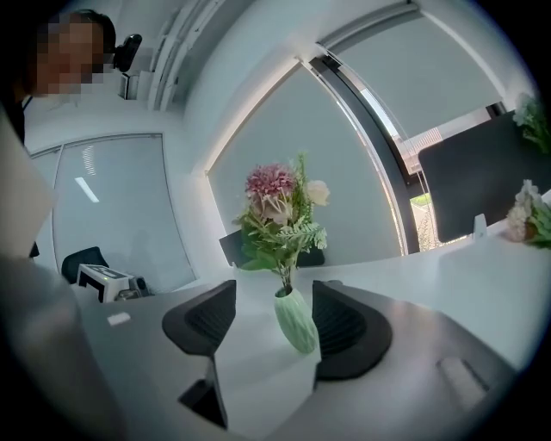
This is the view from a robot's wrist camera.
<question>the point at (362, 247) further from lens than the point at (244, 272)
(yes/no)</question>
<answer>no</answer>
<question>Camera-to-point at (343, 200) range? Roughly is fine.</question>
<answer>489 mm</answer>
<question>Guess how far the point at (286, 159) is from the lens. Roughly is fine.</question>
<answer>622 mm</answer>
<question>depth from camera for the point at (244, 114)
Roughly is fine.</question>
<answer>735 mm</answer>
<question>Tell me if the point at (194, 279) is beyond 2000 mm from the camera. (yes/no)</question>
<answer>no</answer>
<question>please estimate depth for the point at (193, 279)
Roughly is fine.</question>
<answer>953 mm</answer>
